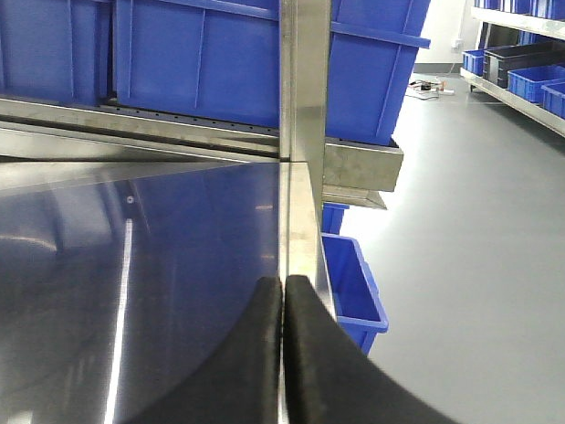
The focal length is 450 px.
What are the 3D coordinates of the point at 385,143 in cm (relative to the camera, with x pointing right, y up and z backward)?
(16.5, 11.1, -72.4)

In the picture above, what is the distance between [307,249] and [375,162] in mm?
312

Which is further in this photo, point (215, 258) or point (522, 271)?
point (522, 271)

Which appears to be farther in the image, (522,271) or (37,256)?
(522,271)

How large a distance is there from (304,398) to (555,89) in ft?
11.605

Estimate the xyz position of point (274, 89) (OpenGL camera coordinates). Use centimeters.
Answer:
(-1.3, 18.8, -68.4)

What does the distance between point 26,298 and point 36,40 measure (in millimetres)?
455

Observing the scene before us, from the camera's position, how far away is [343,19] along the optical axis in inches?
25.35

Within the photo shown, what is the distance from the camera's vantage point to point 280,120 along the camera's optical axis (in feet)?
2.014

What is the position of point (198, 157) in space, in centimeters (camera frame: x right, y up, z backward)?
(-12.0, 7.7, -63.7)

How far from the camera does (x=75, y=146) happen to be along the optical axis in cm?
62.6

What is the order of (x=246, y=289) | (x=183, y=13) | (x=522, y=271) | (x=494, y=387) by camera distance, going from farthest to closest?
(x=522, y=271) → (x=494, y=387) → (x=183, y=13) → (x=246, y=289)

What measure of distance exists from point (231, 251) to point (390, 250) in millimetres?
1543

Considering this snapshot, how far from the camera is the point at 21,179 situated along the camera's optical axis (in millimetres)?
564

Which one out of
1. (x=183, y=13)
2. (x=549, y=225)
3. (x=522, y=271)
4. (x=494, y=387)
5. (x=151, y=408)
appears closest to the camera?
(x=151, y=408)

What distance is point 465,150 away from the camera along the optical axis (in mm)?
2967

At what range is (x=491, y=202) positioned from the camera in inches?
89.53

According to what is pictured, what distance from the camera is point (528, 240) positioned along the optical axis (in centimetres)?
195.1

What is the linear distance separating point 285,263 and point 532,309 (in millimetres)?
1448

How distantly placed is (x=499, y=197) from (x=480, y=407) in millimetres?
1405

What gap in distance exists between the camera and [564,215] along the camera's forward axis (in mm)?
2161

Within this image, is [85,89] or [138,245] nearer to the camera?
[138,245]

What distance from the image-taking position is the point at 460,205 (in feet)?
7.381
